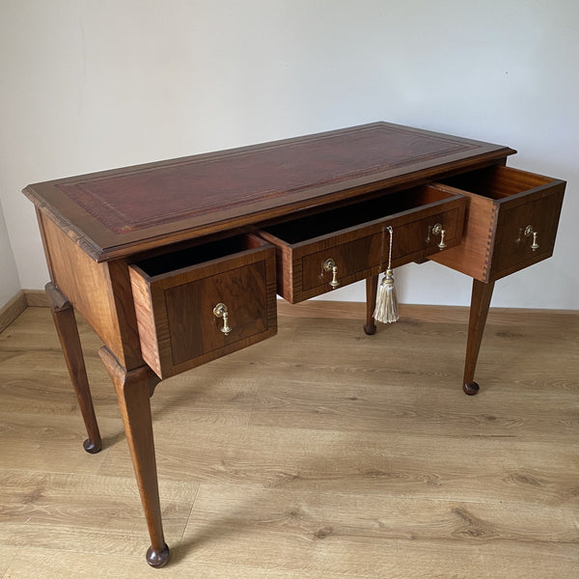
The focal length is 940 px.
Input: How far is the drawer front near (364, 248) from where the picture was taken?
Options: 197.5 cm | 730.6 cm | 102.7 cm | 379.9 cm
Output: 197.5 cm
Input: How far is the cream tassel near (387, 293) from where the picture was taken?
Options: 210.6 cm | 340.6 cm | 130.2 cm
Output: 210.6 cm
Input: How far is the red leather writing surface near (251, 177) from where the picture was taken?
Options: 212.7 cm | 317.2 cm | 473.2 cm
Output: 212.7 cm
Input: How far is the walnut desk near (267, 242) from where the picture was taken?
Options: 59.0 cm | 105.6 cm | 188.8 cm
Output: 188.8 cm
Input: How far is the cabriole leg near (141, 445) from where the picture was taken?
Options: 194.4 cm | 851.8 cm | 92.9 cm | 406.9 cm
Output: 194.4 cm
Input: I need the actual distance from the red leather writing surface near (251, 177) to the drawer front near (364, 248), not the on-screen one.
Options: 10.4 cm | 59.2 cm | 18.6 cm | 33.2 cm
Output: 33.2 cm
